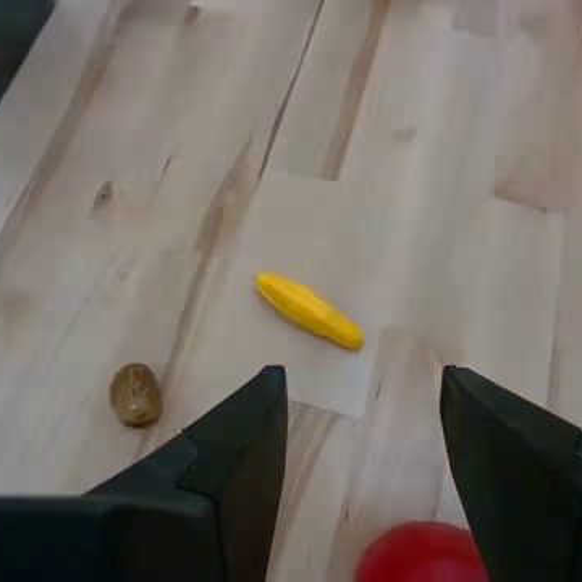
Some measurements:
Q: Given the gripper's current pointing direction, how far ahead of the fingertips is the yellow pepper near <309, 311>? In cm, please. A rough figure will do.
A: Approximately 15 centimeters.
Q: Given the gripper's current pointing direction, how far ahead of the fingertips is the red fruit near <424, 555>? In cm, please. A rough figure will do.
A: Approximately 6 centimeters.
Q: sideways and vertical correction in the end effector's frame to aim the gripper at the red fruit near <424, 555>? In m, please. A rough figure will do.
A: The gripper should go 0.03 meters to the right and 0.10 meters down.
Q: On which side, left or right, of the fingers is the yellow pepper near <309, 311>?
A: Left.
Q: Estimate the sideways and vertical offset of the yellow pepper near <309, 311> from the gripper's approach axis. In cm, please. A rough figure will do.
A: 1 centimeter to the left, 4 centimeters down.
